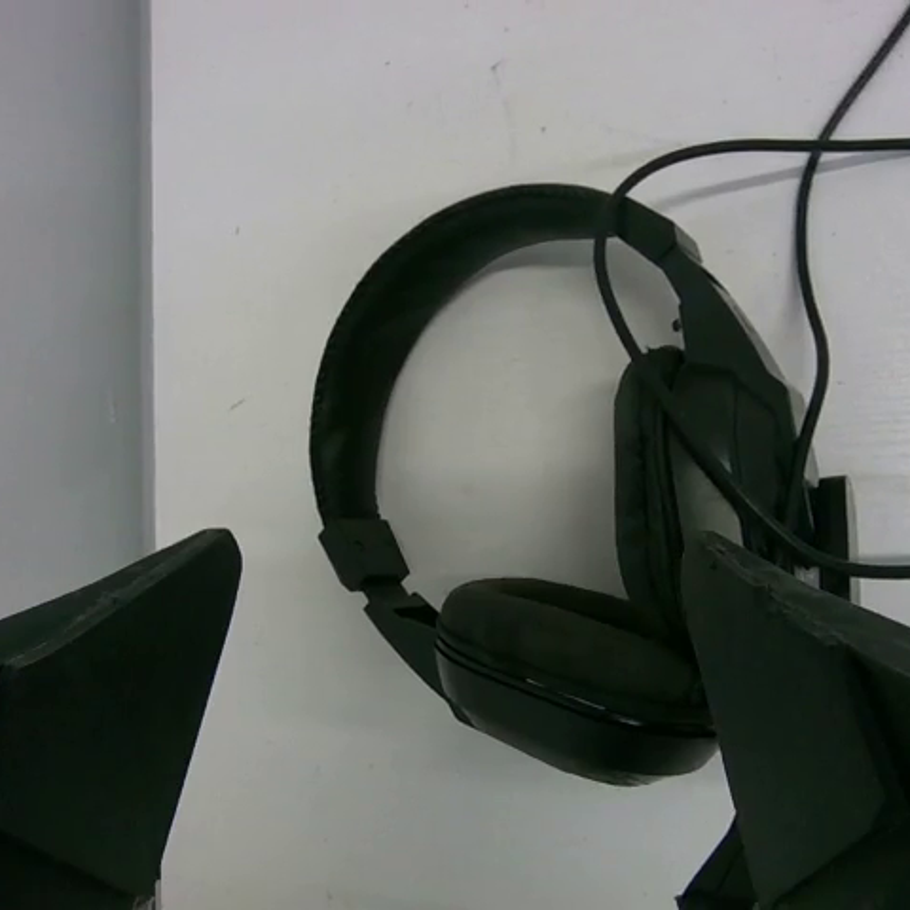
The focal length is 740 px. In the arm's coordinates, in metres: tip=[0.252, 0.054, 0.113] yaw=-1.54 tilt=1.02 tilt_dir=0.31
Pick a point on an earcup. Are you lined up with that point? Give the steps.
Earcup: at (569, 639)
Where the gripper would land if lowered straight down: (604, 534)
Offset right in the picture ~ 0.011 m (as if seen from straight overhead; perspective puts the point's pixel left of the landing spot)
Offset up in the picture ~ -0.023 m
Picture right, in the arm's axes = (cos(yaw), sin(yaw)) = (cos(-1.54), sin(-1.54)) = (0.031, -1.000)
Picture up, in the arm's axes = (-sin(yaw), cos(yaw)) = (1.000, 0.031)
Move = offset right * picture right + offset up * picture up = 0.011 * (0.031, -1.000) + (-0.023) * (1.000, 0.031) = (-0.023, -0.012) m
Goal = tip + move = (0.252, 0.054) + (-0.023, -0.012) = (0.229, 0.042) m
Distance to move = sqrt((-0.023)**2 + (-0.012)**2) = 0.026 m
Lined up (within 0.02 m)? 0.026 >= 0.02, so no
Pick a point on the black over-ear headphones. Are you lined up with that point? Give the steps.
Black over-ear headphones: at (582, 677)
Where the gripper would land if lowered straight down: (604, 534)
Offset right in the picture ~ 0.016 m (as if seen from straight overhead; perspective puts the point's pixel left of the landing spot)
Offset up in the picture ~ -0.032 m
Picture right, in the arm's axes = (cos(yaw), sin(yaw)) = (cos(-1.54), sin(-1.54)) = (0.031, -1.000)
Picture up, in the arm's axes = (-sin(yaw), cos(yaw)) = (1.000, 0.031)
Move = offset right * picture right + offset up * picture up = 0.016 * (0.031, -1.000) + (-0.032) * (1.000, 0.031) = (-0.032, -0.017) m
Goal = tip + move = (0.252, 0.054) + (-0.032, -0.017) = (0.220, 0.037) m
Distance to move = sqrt((-0.032)**2 + (-0.017)**2) = 0.036 m
Lined up (within 0.02 m)? 0.036 >= 0.02, so no
